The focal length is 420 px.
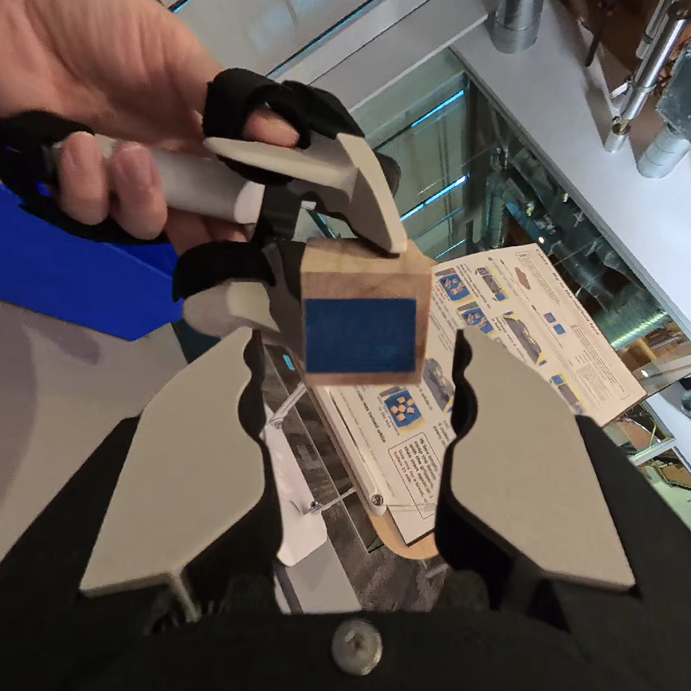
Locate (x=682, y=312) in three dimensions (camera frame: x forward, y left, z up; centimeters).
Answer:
(241.4, -200.1, 19.2)

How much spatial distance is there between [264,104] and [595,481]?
0.524 ft

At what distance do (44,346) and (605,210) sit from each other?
10.265 feet

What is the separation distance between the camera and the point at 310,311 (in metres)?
0.131

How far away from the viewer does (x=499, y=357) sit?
4.30 inches

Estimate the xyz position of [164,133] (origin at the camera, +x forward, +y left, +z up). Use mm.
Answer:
(191, 79, 93)

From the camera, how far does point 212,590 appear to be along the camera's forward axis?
67 millimetres

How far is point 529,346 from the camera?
547 mm

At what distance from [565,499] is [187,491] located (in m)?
0.066

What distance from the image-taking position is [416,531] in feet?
1.453

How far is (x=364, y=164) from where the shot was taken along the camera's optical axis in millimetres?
146

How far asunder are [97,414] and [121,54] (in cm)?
29.2

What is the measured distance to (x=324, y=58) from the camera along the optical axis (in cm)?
319.7

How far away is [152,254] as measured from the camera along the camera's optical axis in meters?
0.492

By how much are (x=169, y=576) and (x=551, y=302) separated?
0.647m

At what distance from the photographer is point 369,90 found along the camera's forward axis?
318.1 centimetres

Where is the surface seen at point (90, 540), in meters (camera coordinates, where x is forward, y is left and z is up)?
(0.068, 0.040, -0.031)
